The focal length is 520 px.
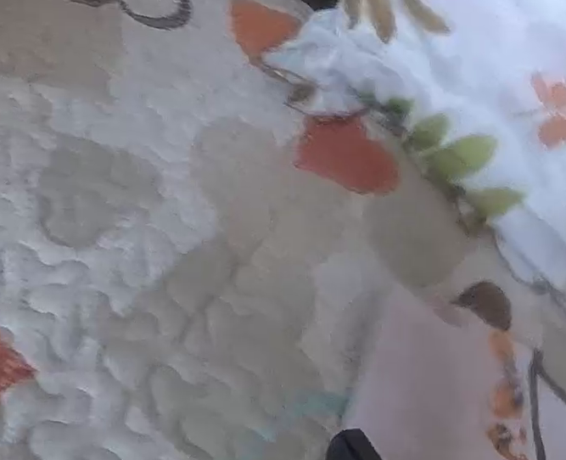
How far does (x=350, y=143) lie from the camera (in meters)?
0.38

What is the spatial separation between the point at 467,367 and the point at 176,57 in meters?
0.28

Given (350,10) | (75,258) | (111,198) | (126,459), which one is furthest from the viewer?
(350,10)

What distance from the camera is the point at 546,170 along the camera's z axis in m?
0.39

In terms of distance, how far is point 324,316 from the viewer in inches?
10.97

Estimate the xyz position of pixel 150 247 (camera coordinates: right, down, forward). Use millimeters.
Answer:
(-60, 8, 233)

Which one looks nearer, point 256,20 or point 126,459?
point 126,459

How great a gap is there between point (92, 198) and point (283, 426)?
13.8cm

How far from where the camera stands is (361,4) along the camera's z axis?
0.40 metres

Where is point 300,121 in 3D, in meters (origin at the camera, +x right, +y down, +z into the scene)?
(0.014, -0.075, 0.360)

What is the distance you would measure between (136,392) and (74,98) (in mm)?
161

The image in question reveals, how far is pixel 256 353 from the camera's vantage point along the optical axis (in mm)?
240

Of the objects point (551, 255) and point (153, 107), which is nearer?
point (153, 107)

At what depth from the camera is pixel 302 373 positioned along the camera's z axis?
0.25m

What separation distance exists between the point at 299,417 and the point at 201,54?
24.4 cm

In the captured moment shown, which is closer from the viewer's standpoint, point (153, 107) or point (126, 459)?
point (126, 459)

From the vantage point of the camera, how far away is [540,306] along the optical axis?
0.41 m

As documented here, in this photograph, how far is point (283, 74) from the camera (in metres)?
0.37

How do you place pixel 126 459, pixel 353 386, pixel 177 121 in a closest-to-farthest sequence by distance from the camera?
pixel 126 459 < pixel 353 386 < pixel 177 121

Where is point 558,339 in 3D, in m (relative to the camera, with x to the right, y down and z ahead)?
(0.247, 0.084, 0.405)

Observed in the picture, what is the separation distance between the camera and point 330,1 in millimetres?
493

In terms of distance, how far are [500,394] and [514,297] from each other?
9.6cm

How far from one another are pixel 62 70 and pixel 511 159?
0.33m
